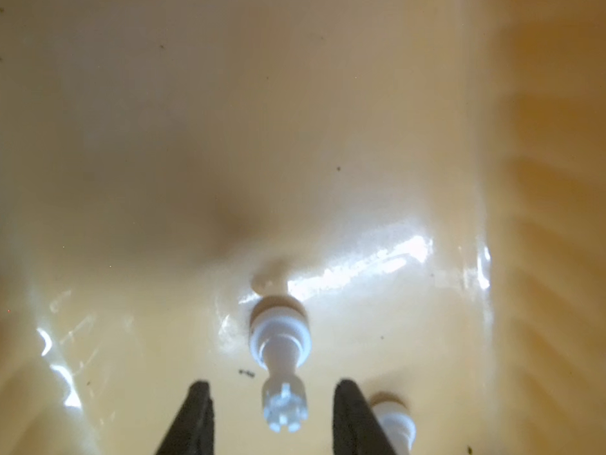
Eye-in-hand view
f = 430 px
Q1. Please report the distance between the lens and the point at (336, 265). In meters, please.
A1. 0.128 meters.

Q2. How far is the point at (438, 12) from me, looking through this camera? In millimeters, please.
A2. 104 millimeters.

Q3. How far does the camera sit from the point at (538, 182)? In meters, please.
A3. 0.109 meters.

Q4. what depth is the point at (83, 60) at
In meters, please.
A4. 0.101 meters.

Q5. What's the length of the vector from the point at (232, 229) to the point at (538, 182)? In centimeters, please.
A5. 7.9 centimeters.

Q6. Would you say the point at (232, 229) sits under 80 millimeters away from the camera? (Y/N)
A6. N.

